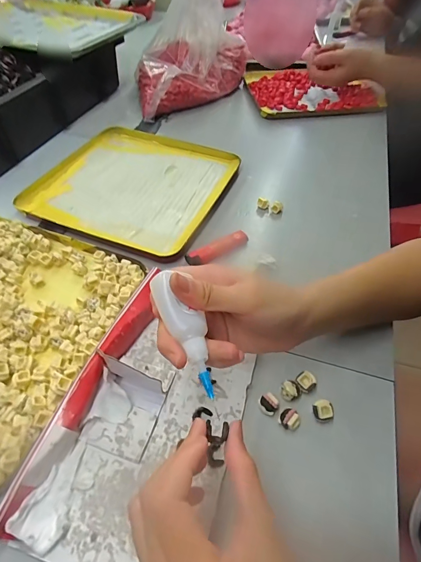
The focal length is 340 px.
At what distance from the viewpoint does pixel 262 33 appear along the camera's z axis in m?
0.838

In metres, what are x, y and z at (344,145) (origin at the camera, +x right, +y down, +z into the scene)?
(0.286, -0.287, 0.720)

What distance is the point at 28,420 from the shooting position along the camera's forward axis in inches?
10.44

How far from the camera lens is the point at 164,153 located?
533mm

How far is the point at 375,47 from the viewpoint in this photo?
3.187 feet

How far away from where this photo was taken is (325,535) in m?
0.243

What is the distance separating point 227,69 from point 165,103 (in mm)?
164

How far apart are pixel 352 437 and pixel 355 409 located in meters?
0.023

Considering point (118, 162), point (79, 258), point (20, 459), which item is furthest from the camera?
point (118, 162)

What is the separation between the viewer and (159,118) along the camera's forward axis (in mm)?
616

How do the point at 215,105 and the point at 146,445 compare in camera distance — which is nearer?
the point at 146,445

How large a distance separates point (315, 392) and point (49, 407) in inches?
8.75

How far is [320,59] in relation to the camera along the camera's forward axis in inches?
24.47

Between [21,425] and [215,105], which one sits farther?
[215,105]

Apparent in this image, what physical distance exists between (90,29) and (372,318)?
749mm

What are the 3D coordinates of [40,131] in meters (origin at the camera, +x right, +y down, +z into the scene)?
(-0.258, -0.227, 0.514)

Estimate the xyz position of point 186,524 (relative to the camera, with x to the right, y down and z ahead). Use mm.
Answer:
(-11, 109, 151)

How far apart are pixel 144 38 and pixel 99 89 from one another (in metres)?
0.214

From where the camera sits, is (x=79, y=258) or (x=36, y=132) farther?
(x=36, y=132)

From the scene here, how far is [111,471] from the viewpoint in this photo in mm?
252

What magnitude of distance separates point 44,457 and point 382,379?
27.9 centimetres

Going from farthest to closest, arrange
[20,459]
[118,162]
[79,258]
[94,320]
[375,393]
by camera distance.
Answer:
[118,162] → [79,258] → [94,320] → [375,393] → [20,459]

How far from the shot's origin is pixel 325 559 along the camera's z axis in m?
0.234
